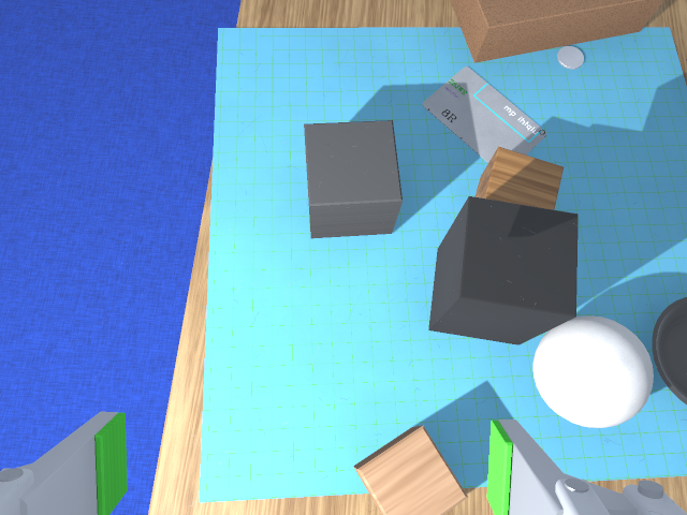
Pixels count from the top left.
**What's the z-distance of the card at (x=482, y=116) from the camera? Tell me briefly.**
42.1 cm from the camera.

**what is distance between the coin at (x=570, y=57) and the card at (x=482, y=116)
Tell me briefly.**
Estimated: 9.7 cm.

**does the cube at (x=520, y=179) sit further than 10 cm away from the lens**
yes

